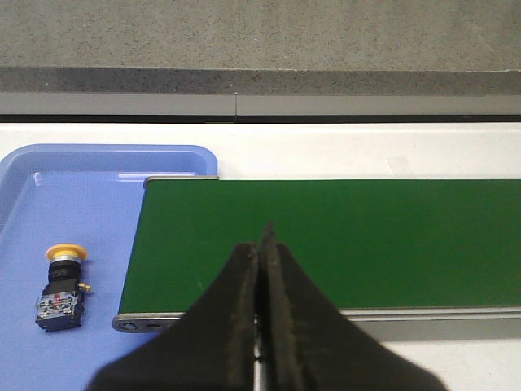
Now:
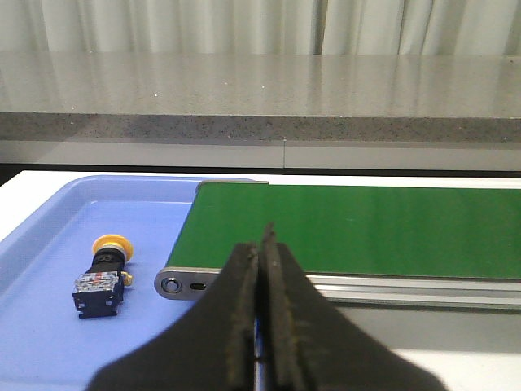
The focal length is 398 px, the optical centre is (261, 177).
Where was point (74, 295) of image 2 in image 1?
[37, 321]
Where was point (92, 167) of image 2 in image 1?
[26, 117]
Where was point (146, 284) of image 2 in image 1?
[106, 289]
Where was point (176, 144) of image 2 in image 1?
[117, 95]
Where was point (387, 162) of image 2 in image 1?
[340, 111]
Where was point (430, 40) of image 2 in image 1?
out of view
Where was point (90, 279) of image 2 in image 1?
[50, 302]
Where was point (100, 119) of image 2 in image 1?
[24, 72]
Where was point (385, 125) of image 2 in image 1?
[340, 79]
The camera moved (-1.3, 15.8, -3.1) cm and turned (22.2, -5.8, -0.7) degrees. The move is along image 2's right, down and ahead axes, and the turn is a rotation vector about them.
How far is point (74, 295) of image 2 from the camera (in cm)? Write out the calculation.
In image 1: (37, 321)
Lens distortion: small
Without the rotation = (37, 321) rotated by (-22.2, 5.8, 0.7) degrees = (36, 516)
Shift in y = 516 - 295 = 221 px
Pixels from centre = 516 - 177 = 339 px
Depth = (focal length · move down - pixels from centre · move ahead) / shift = (398 · 15.8 - 339 · (-3.1)) / 221 = (6288.4 - (-1050.9)) / 221 = 7339.3 / 221 = 33.2 cm
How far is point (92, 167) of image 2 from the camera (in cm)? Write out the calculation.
In image 1: (26, 117)
Lens distortion: small
Without the rotation = (26, 117) rotated by (-22.2, 5.8, 0.7) degrees = (74, 270)
Shift in y = 270 - 167 = 103 px
Pixels from centre = 270 - 177 = 93 px
Depth = (focal length · move down - pixels from centre · move ahead) / shift = (398 · 15.8 - 93 · (-3.1)) / 103 = (6288.4 - (-288.3)) / 103 = 6576.7 / 103 = 63.9 cm
